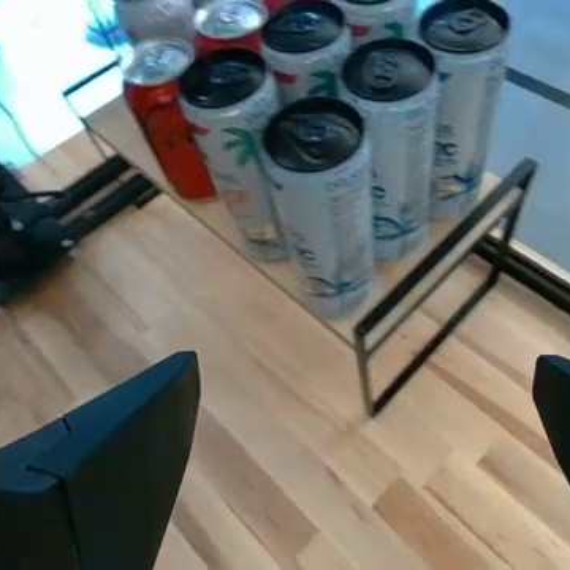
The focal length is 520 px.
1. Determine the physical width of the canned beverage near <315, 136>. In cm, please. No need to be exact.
5
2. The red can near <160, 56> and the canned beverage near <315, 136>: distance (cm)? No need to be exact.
19
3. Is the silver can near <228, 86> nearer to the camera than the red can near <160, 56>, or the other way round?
silver can
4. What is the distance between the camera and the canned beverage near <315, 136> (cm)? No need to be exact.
26
